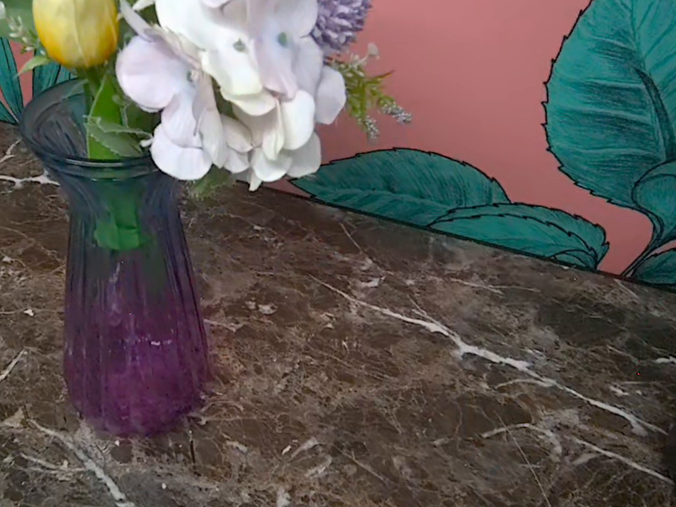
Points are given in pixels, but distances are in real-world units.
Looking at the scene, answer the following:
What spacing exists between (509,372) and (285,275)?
8.11 inches

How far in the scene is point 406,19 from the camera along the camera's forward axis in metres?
0.56

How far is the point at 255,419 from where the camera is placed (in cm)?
42.8

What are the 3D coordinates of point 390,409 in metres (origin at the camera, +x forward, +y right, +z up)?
(0.459, 0.036, -0.111)

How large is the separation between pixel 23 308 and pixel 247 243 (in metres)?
0.22

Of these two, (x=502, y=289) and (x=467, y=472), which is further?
(x=502, y=289)

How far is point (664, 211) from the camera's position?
62.5 cm

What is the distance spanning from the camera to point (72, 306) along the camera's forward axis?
338mm

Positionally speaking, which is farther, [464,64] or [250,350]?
[464,64]

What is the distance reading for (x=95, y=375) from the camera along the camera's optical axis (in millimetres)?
354

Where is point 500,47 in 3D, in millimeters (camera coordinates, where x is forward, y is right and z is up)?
(562, 148, 183)

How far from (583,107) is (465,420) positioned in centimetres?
30.5

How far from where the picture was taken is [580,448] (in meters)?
0.47

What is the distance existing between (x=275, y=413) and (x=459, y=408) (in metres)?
0.14

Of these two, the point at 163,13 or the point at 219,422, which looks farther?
the point at 219,422

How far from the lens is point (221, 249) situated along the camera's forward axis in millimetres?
559

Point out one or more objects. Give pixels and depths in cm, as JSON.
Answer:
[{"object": "purple vase", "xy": [134, 340], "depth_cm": 33.8}]

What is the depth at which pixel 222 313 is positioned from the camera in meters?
0.50
